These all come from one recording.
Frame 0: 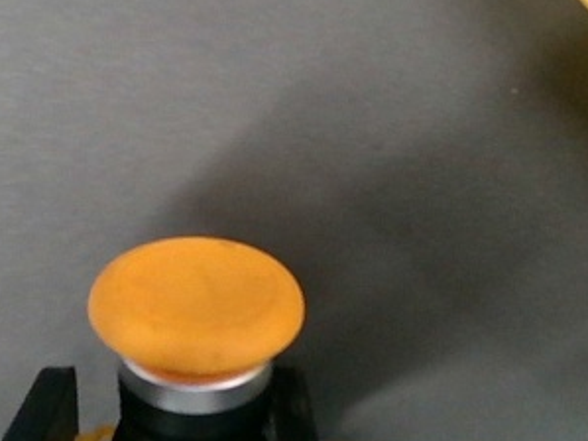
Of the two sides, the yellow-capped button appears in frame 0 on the left.
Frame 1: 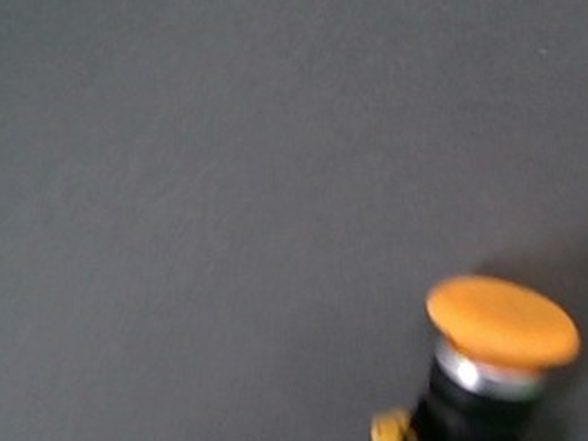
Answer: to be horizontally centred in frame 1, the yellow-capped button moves left.
